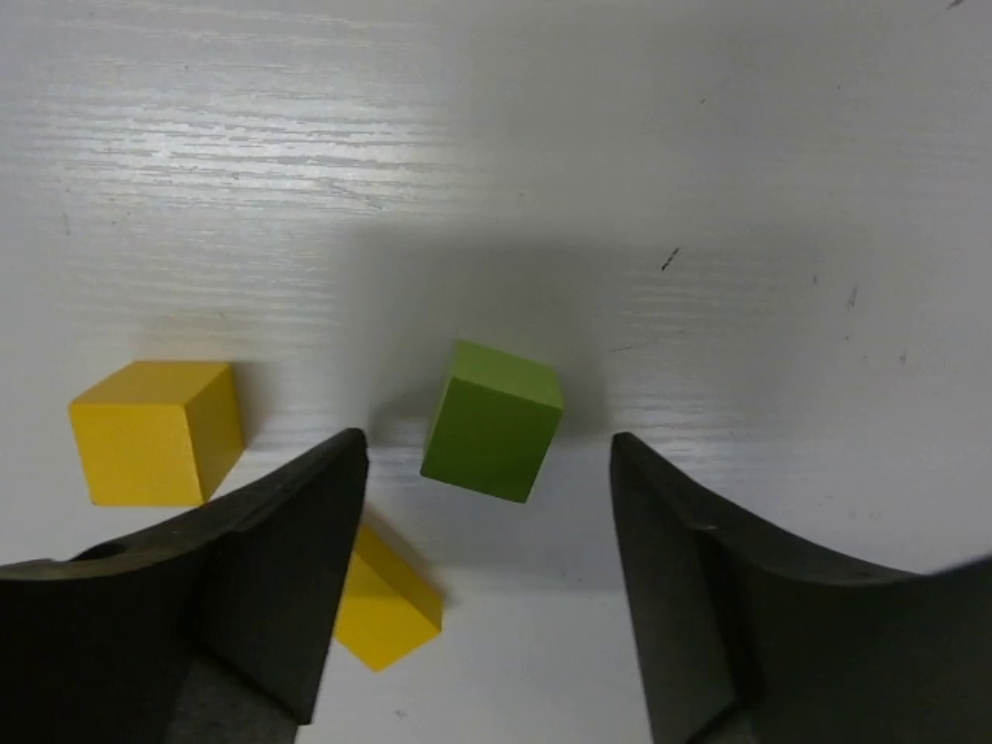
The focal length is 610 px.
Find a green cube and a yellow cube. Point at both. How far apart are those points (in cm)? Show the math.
Green cube: pixel (498, 414), depth ≈ 12.7 cm
Yellow cube: pixel (157, 430), depth ≈ 12.7 cm
Offset in the image plane ≈ 7.2 cm
Depth offset = 12.7 − 12.7 = 0.0 cm
Total distance = √(offset in the image plane² + depth offset²) = √(7.2² + 0.0²) = 7.2 cm
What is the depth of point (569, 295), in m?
0.144
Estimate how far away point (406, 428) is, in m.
0.155
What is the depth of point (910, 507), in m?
0.168
